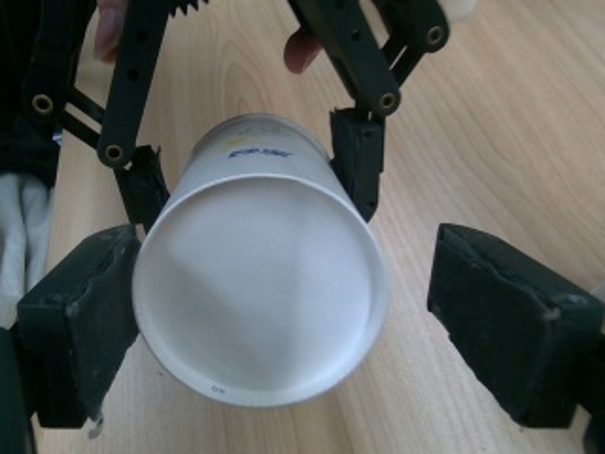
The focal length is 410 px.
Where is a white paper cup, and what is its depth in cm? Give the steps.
Location: (259, 273)
Opposite edges: (162, 211), (379, 331)
Apparent size = √((379 − 162)² + (331 − 211)²) = 248 px
Real size ≈ 5.4 cm
Depth = focal length × real size / apparent size = 410 × 5.4 / 248 = 8.9 cm
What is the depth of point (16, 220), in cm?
24.7
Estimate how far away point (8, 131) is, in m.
0.292
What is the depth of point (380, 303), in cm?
9.0
